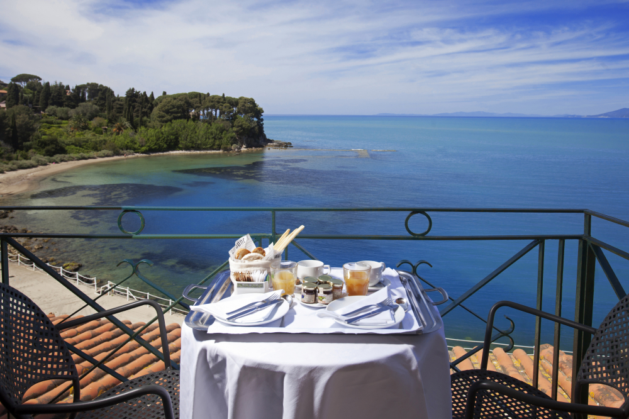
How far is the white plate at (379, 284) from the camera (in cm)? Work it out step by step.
Edges: (367, 290), (389, 280)
Actual size ≈ 9.2 cm
Size in the image = √((389 - 367)² + (290 - 280)²) = 24 px
Focal length ≈ 390 px
Depth = focal length × actual size / size in the image = 390 × 9.2 / 24 = 149.5 cm
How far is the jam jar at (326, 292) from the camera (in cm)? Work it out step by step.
Edges: (325, 283), (325, 304)
Actual size ≈ 7.0 cm
Size in the image = 304 - 283 = 21 px
Depth = focal length × actual size / size in the image = 390 × 7.0 / 21 = 130.0 cm
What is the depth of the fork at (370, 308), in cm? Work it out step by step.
Edges: (346, 317), (392, 300)
Actual size ≈ 15.5 cm
Size in the image = √((392 - 346)² + (317 - 300)²) = 49 px
Depth = focal length × actual size / size in the image = 390 × 15.5 / 49 = 123.4 cm
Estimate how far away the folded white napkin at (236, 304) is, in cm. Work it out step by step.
Edges: (190, 308), (280, 297)
Actual size ≈ 28.4 cm
Size in the image = √((280 - 190)² + (308 - 297)²) = 91 px
Depth = focal length × actual size / size in the image = 390 × 28.4 / 91 = 121.7 cm
